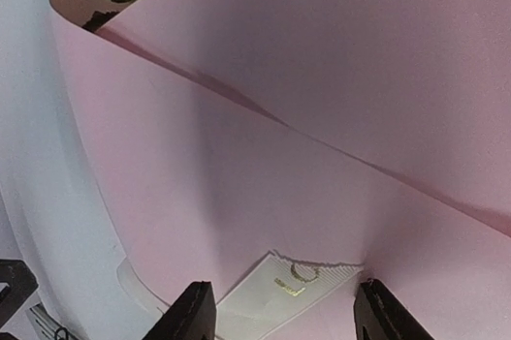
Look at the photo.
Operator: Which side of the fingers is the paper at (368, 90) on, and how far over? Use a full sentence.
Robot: To line the gripper up with the paper at (368, 90), it needs to move 1.8 cm to the right.
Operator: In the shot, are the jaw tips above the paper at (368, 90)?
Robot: No.
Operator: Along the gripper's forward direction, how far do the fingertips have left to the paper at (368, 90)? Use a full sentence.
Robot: The fingertips would draw level with the paper at (368, 90) after a forward move of 1.4 cm.
